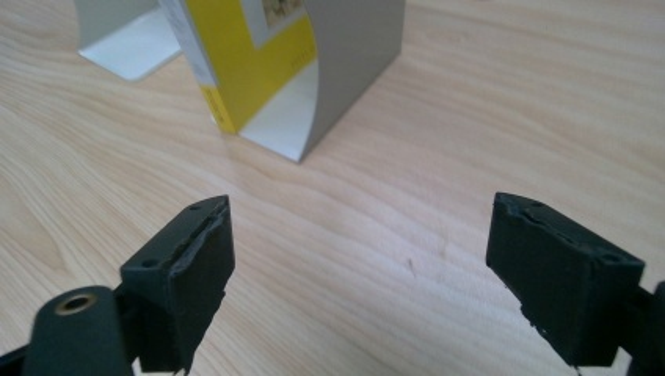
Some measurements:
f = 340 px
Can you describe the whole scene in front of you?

Your two black gripper fingers are open above a light wood-grain surface, one at the left and one at the right. Towards the top left, a yellow item that looks like a book stands upright against a curved grey panel. The rest of the surface in view is mostly clear.

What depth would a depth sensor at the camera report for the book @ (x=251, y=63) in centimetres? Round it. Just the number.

22

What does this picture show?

It shows a yellow book-like item standing in a curved grey holder on a light wooden surface, with your black gripper fingers in the foreground.

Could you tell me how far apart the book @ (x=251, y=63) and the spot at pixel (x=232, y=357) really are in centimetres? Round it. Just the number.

17

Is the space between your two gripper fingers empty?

Yes, it's empty.

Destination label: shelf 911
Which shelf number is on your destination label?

The destination label says shelf 911.

